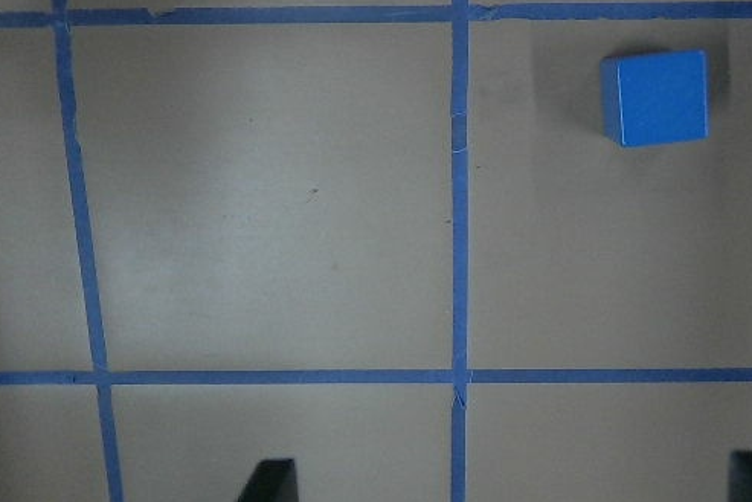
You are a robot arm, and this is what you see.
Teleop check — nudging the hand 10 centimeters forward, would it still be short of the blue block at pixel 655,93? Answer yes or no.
Yes.
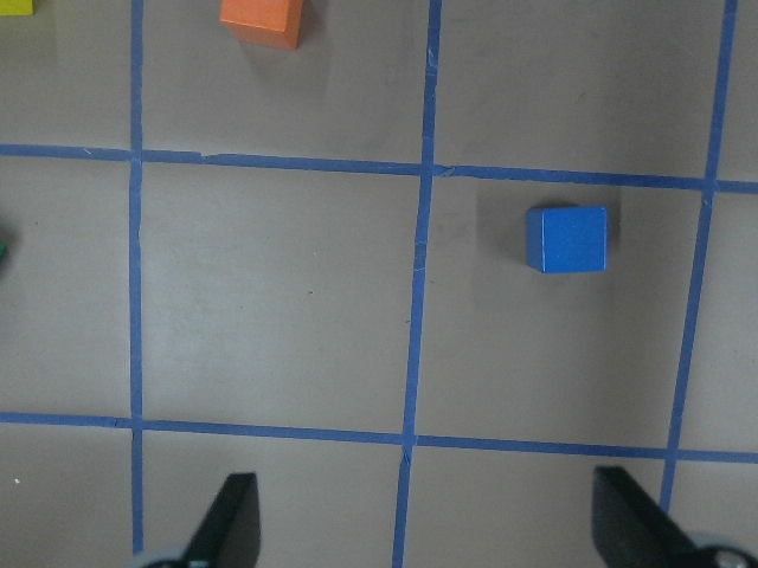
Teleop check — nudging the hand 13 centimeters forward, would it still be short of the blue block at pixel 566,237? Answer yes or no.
Yes.
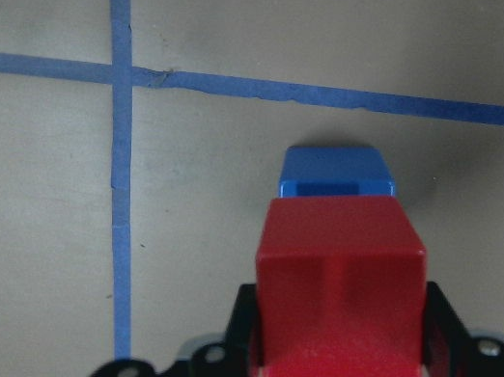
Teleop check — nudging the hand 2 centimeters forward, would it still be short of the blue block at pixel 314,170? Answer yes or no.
Yes.
